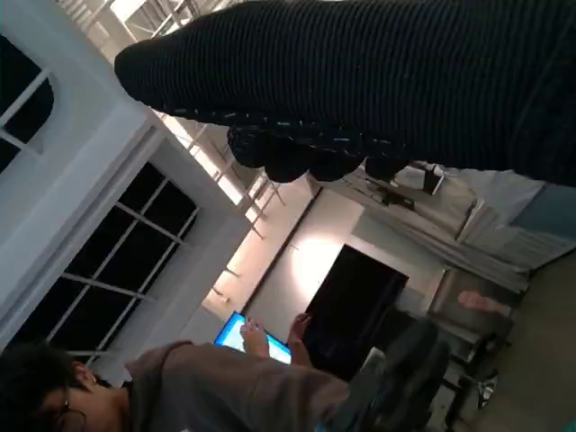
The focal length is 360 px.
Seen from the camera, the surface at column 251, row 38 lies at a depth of 67 mm.
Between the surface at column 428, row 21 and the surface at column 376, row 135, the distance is 19 mm.
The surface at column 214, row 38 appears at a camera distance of 71 mm.
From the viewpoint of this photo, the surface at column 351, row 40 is 60 mm away.
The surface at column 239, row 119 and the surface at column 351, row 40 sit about 27 mm from each other.
